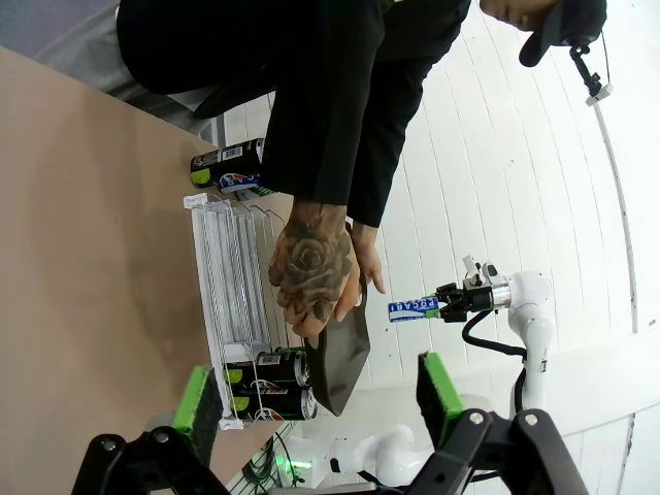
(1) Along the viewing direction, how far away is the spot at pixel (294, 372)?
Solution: 52.6 cm.
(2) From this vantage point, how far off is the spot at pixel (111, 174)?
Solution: 40.2 cm.
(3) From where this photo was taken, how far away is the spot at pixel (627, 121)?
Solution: 175.6 cm.
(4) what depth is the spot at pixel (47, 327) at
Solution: 28.5 cm.
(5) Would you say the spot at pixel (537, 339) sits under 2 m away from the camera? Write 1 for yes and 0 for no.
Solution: 1
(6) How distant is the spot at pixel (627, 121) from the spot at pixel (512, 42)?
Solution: 93.0 cm.
